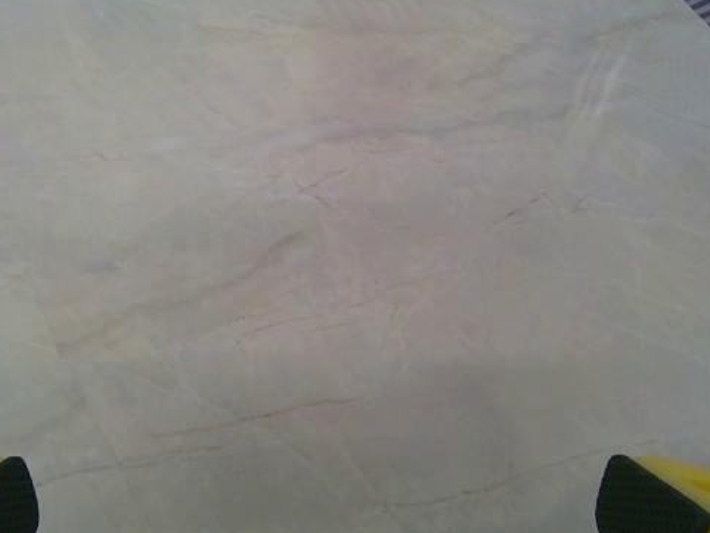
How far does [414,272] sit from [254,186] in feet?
0.244

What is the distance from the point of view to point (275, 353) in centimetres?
18.9

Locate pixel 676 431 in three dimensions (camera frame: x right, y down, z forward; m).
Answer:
(0.097, 0.050, 0.183)

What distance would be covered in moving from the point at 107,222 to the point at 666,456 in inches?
8.11

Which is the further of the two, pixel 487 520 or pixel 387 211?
pixel 387 211

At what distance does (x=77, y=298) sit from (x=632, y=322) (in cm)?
19.3

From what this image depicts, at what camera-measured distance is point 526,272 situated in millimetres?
218

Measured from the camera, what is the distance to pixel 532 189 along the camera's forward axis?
0.245 metres

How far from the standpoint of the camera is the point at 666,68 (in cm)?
30.6

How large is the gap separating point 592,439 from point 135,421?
13.8 cm

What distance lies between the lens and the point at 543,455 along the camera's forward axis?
175 millimetres

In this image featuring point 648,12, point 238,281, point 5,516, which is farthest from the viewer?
point 648,12

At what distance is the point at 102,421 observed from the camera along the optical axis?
0.556 feet

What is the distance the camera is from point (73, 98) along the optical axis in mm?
263

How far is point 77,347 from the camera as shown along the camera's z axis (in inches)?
7.25

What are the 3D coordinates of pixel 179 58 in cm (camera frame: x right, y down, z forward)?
(-8.9, -10.5, 28.7)

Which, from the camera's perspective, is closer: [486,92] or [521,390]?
[521,390]

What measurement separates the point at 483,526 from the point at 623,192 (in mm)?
153

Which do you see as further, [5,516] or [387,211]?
[387,211]

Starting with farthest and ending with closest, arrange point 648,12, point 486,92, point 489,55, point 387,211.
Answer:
point 648,12
point 489,55
point 486,92
point 387,211

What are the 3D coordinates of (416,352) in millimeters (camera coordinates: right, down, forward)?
(20, 28, 193)

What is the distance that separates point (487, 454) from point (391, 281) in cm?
6.8

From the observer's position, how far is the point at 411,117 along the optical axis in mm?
270
